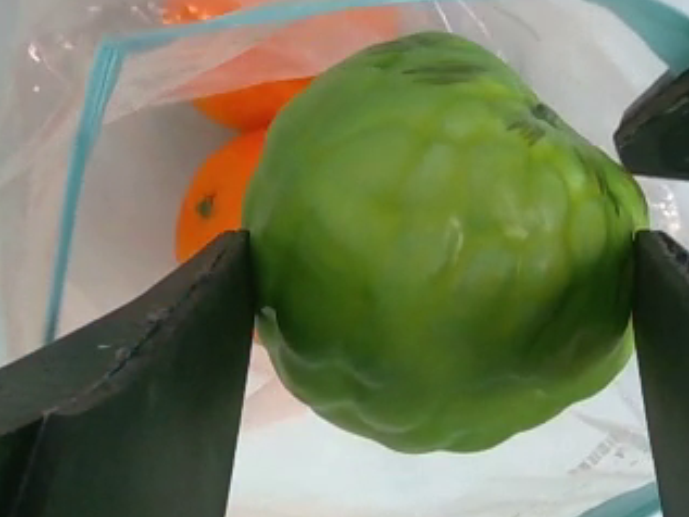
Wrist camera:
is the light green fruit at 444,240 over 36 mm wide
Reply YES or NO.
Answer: YES.
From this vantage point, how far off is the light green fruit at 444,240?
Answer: It's about 123 mm away.
